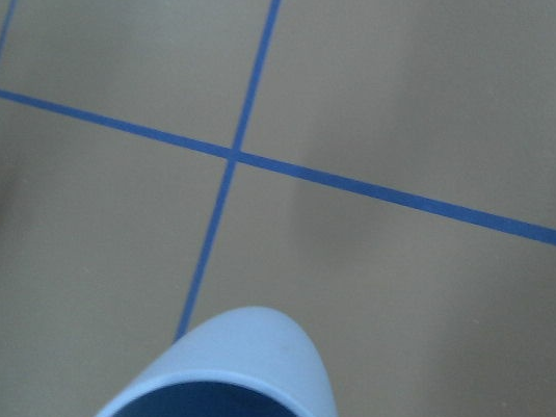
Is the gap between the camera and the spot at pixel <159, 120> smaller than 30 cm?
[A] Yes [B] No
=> B
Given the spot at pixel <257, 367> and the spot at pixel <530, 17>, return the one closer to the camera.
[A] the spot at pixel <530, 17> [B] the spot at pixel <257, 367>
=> B
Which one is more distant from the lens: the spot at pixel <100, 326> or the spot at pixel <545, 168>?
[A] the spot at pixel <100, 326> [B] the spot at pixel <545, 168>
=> A
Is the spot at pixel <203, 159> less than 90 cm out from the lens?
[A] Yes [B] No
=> A
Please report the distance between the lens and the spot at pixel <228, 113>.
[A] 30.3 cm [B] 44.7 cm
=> B
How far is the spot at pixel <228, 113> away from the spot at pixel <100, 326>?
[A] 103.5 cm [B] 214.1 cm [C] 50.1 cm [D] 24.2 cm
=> D
